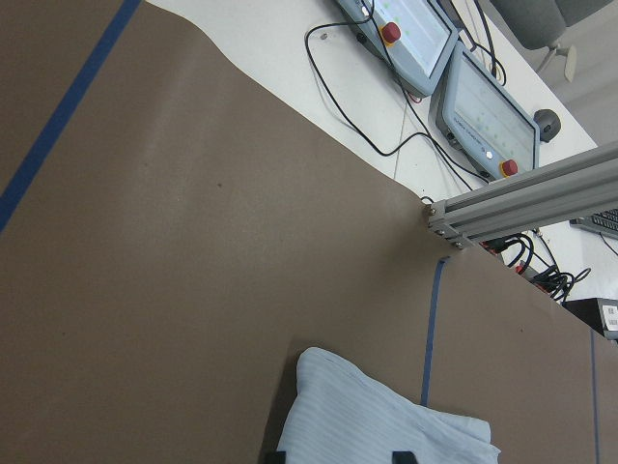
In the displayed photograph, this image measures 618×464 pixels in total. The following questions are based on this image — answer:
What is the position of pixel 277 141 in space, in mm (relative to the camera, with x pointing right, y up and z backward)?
(-30, 86, -417)

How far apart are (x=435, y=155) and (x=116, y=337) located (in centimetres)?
61.9

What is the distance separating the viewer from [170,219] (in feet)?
1.095

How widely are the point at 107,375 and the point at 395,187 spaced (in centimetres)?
34.7

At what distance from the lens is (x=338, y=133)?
62.9cm

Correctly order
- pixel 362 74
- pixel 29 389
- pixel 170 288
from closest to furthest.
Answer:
pixel 29 389, pixel 170 288, pixel 362 74

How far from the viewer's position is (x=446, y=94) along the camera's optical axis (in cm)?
78.7

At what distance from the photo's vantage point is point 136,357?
0.296m

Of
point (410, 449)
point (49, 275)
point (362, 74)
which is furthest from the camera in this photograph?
point (362, 74)

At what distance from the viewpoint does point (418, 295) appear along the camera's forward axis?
0.489 meters

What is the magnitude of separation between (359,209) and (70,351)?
11.46 inches

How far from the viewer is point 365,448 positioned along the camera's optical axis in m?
0.394

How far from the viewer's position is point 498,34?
105.7cm

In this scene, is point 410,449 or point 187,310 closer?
point 187,310

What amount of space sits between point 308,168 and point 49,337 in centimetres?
25.9

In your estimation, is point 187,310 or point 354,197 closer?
point 187,310

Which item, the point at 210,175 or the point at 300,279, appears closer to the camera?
the point at 210,175

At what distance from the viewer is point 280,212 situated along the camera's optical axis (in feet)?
1.310

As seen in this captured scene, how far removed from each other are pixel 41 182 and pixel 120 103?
0.084m

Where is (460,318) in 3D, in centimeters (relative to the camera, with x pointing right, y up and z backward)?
(17.6, -9.8, -52.5)

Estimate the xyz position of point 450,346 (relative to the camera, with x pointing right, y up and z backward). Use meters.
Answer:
(0.158, -0.125, -0.502)

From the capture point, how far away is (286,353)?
0.368 m

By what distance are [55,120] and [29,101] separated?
0.060 feet
